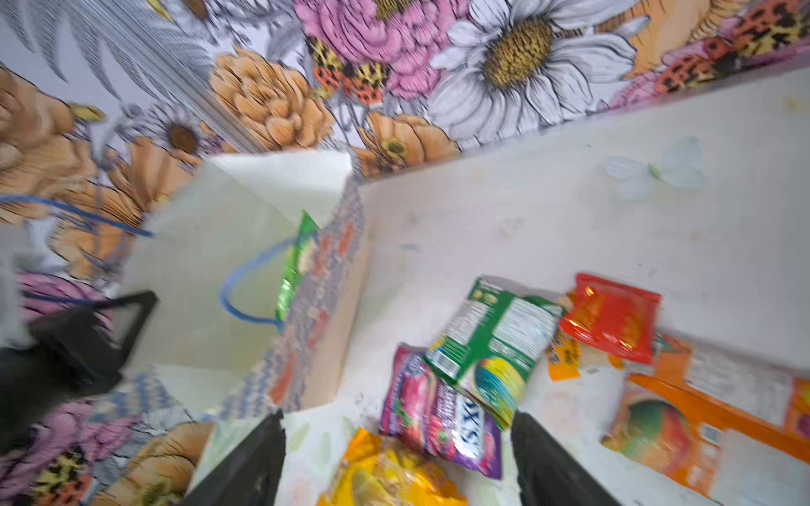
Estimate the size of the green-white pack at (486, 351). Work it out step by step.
True span ≈ 13.3 cm
Opposite edges: (466, 393), (514, 294)
Span in the image = sqrt((514 - 466)^2 + (393 - 294)^2) = 110 px
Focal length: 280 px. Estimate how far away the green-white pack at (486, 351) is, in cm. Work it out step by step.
Distance from the camera = focal length * true span / span in the image = 280 * 13.3 / 110 = 33.9 cm
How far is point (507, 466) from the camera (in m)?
0.329
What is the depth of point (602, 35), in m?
0.402
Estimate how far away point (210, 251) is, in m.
0.353
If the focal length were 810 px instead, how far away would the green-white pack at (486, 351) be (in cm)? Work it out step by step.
Distance from the camera = focal length * true span / span in the image = 810 * 13.3 / 110 = 97.9 cm
